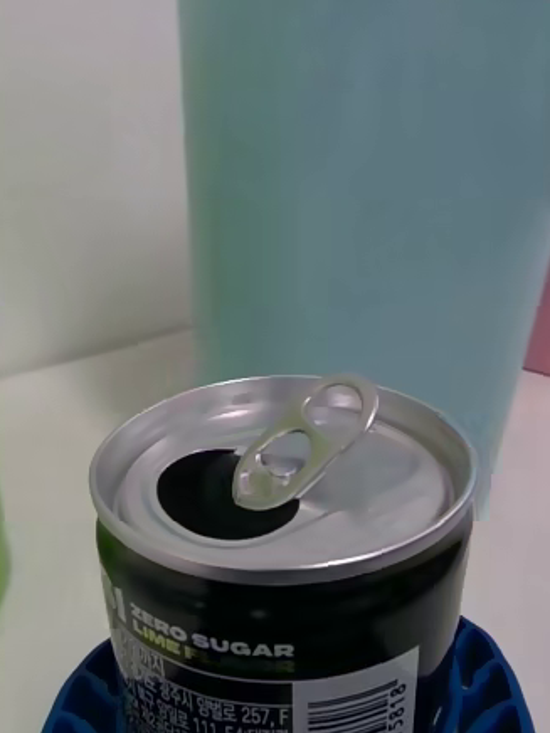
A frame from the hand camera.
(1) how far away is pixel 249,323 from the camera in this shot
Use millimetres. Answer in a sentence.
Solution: Relative to the camera, pixel 249,323 sits at a depth of 247 millimetres.
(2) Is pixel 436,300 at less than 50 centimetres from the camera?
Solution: yes
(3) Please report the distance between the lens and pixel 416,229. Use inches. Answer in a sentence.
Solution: The distance from the camera to pixel 416,229 is 8.4 inches.
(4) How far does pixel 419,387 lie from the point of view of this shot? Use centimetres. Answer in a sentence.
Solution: From the viewpoint of this photo, pixel 419,387 is 24.2 centimetres away.
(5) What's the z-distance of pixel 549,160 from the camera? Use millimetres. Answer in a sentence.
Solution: Pixel 549,160 lies at roughly 219 millimetres from the camera.
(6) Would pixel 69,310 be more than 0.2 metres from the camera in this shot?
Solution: yes
